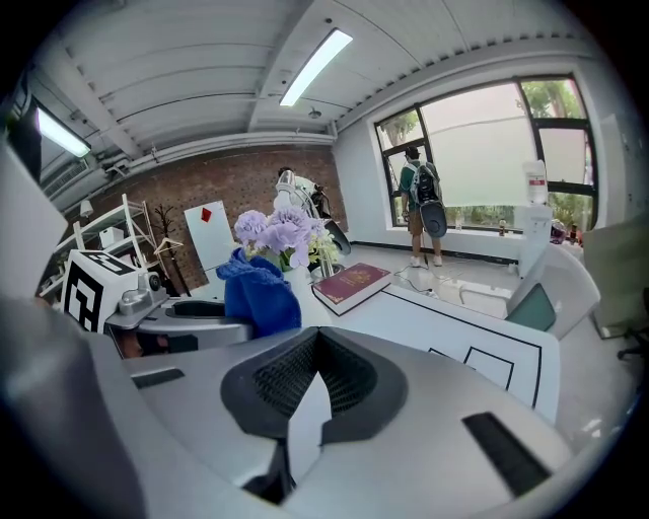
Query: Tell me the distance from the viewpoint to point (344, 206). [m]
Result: 3.74 meters
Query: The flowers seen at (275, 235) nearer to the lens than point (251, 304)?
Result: no
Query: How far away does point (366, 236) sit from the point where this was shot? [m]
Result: 3.54 meters
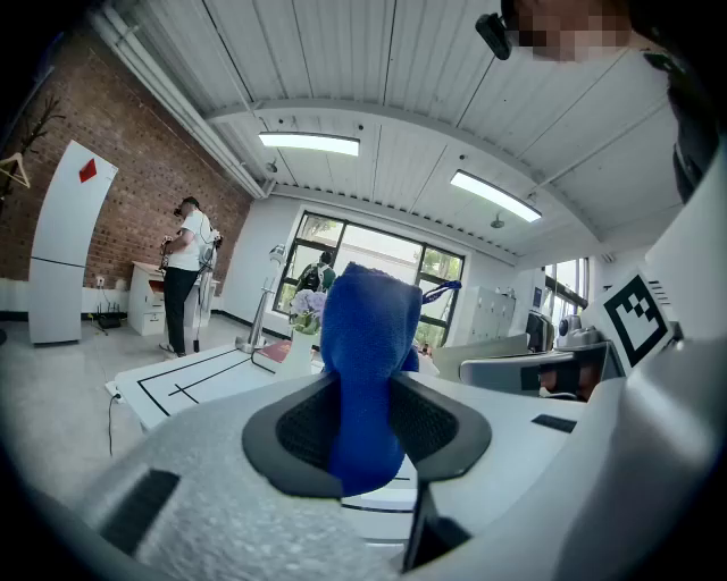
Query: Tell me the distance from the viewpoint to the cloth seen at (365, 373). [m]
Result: 0.09 meters
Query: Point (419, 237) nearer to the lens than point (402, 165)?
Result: no
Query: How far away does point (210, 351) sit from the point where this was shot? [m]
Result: 0.45 meters
